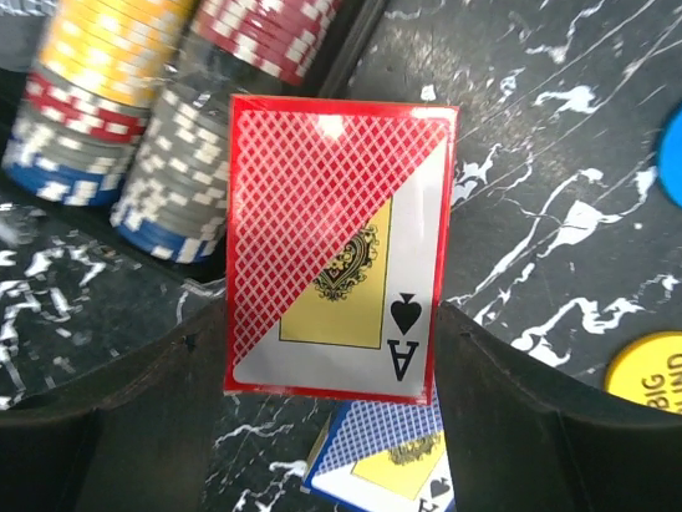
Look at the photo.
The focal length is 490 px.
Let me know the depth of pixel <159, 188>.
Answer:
~16.1 cm
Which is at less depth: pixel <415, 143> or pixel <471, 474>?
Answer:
pixel <471, 474>
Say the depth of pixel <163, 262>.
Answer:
~17.6 cm
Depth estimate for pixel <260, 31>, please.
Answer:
~14.3 cm
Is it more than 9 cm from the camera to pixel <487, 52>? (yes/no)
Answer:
yes
